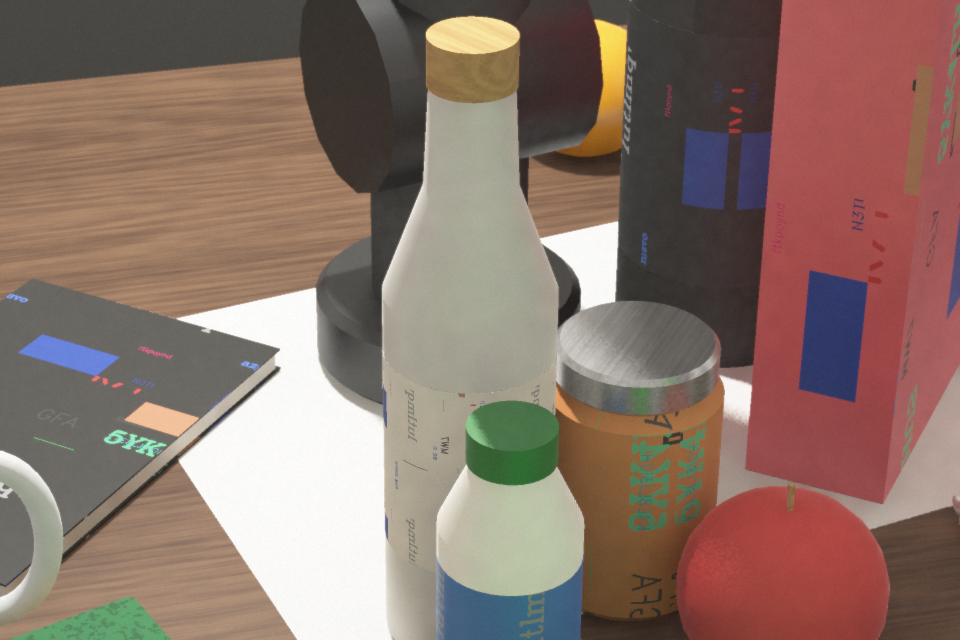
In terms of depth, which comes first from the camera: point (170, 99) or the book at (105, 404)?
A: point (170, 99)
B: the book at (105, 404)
B
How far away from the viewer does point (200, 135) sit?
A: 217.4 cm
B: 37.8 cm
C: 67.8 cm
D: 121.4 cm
D
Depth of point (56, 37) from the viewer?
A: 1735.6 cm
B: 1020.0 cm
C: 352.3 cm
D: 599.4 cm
C
